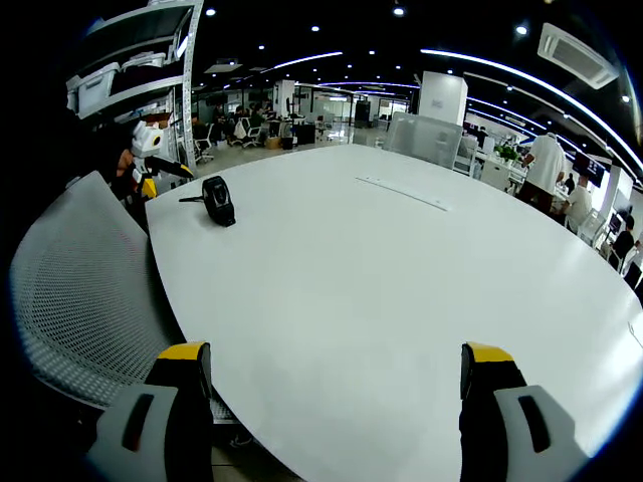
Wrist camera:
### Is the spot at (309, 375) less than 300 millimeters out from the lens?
yes

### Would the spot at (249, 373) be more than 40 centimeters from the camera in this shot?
no

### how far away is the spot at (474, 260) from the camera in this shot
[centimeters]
33.5 centimeters

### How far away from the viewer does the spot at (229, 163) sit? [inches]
134.6 inches

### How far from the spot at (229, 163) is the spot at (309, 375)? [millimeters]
4084 millimeters

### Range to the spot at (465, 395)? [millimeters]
67 millimeters

